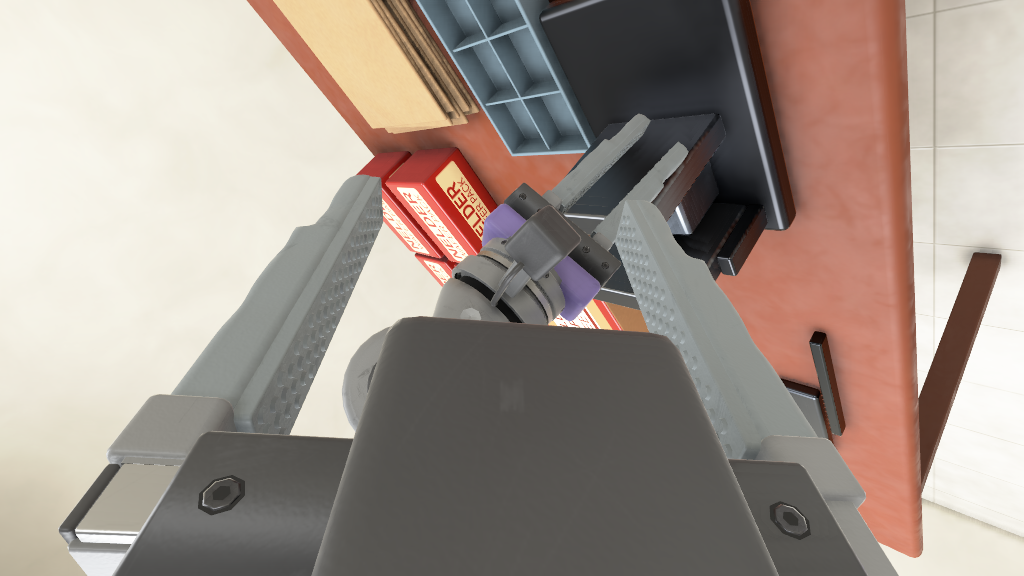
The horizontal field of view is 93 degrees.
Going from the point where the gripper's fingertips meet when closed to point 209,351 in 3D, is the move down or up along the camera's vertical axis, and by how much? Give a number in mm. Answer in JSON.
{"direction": "down", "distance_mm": 38}

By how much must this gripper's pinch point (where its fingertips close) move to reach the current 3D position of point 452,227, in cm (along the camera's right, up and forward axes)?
(-9.5, 7.4, 63.8)

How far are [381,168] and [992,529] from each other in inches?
109.97

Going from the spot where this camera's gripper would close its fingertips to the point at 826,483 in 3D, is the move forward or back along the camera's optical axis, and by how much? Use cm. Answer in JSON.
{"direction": "back", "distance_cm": 9.1}

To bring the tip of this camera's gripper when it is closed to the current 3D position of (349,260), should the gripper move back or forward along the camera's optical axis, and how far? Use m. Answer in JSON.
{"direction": "back", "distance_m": 0.040}

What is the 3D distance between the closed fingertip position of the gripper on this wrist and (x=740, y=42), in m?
0.295

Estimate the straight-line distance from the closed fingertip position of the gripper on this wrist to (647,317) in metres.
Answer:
0.063

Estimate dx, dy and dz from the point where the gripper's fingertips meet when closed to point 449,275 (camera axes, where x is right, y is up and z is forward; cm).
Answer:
(-12.9, 0.0, 86.3)

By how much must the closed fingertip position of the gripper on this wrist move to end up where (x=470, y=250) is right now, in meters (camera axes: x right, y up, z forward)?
(-0.068, 0.038, 0.670)

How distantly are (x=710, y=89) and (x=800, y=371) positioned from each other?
0.463m

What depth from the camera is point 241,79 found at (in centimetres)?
221.4

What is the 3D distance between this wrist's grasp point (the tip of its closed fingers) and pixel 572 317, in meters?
0.157

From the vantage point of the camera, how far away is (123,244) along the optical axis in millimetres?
2045

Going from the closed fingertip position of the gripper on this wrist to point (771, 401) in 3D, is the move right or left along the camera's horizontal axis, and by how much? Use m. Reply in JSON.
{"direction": "right", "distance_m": 0.051}

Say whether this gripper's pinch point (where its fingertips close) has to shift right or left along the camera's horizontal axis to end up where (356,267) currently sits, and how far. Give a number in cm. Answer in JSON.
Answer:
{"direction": "left", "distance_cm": 3.9}

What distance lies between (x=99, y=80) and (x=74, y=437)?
1467 millimetres

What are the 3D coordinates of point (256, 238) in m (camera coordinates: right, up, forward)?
(-1.241, 0.240, 2.366)

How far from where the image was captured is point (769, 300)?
60.0cm

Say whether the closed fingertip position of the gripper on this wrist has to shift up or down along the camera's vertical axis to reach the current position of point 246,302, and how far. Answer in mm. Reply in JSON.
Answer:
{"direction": "down", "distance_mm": 29}

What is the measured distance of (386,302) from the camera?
287.1 cm
